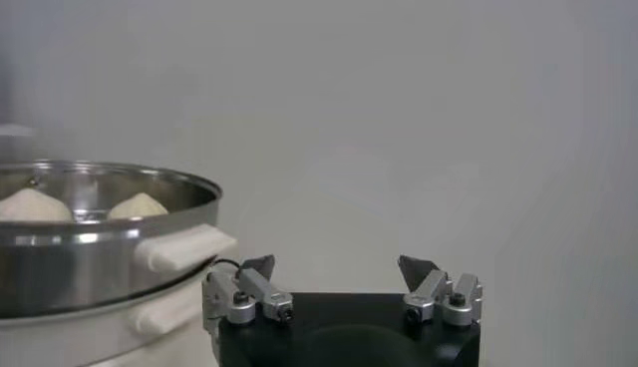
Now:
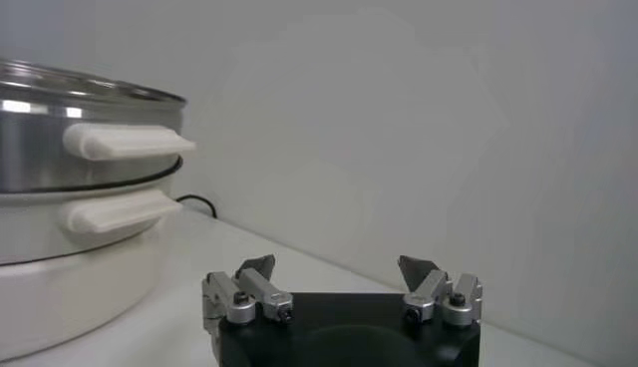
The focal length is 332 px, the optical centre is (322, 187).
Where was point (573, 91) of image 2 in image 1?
[576, 155]
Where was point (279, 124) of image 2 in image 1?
[302, 190]
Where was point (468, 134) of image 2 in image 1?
[480, 196]
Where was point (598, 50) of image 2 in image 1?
[594, 119]
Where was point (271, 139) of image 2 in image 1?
[295, 204]
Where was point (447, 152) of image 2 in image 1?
[462, 213]
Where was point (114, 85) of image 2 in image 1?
[157, 172]
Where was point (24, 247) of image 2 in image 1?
[99, 349]
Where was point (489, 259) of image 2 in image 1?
[514, 315]
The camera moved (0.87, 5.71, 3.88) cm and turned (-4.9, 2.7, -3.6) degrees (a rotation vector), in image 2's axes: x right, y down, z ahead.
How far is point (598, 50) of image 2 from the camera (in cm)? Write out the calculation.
In image 1: (594, 119)
Lens distortion: small
With the camera's turn undone = (594, 119) rotated by (4.9, -2.7, 3.6) degrees = (578, 109)
Parallax in y = 109 - 50 = 59 px
Pixels from centre = 109 - 187 = -78 px
Depth = (focal length · move down - pixels from centre · move ahead) / parallax = (332 · 5.71 - (-78) · 3.88) / 59 = (1895.72 - (-302.64)) / 59 = 2198.36 / 59 = 37.3 cm
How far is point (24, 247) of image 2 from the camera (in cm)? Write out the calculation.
In image 1: (99, 349)
Lens distortion: small
With the camera's turn undone = (99, 349) rotated by (4.9, -2.7, 3.6) degrees = (75, 305)
Parallax in y = 305 - 247 = 58 px
Pixels from centre = 305 - 187 = 118 px
Depth = (focal length · move down - pixels from centre · move ahead) / parallax = (332 · 5.71 - 118 · 3.88) / 58 = (1895.72 - 457.84) / 58 = 1437.88 / 58 = 24.8 cm
